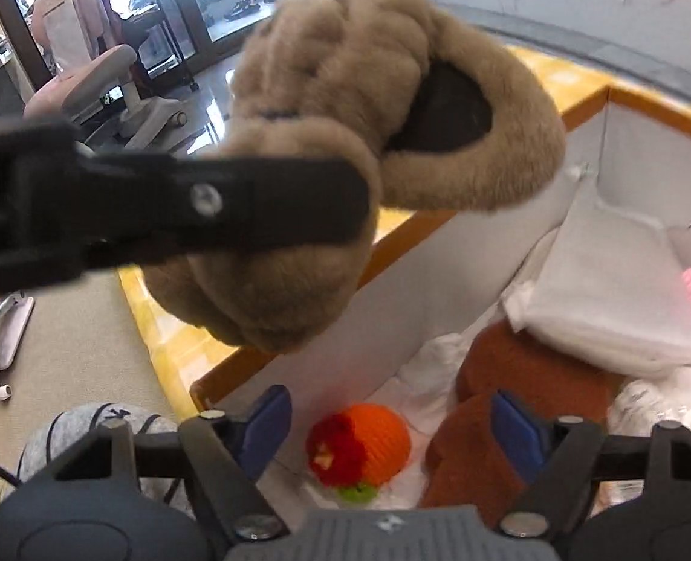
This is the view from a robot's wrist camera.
Q1. I want to know how far the spot at pixel (427, 224) is from the camera.
A1. approximately 0.206 m

Q2. How far does the spot at pixel (616, 64) lie from the point of view of this shot?
A2. approximately 1.222 m

Q3. Distance between the spot at pixel (652, 221) and the spot at pixel (102, 8) please
A3. approximately 1.825 m

Q4. Need to know the nearer one: the spot at pixel (381, 264) or the spot at pixel (102, 8).
A4. the spot at pixel (381, 264)

Q5. Camera distance of the spot at pixel (590, 128)?
A5. approximately 0.243 m

Q6. Estimate the extra distance from the camera to the spot at pixel (652, 221) compared with the spot at pixel (471, 140).
A6. approximately 0.121 m

Q7. What distance separates the spot at pixel (590, 128) from the spot at pixel (381, 264)?
A7. approximately 0.168 m

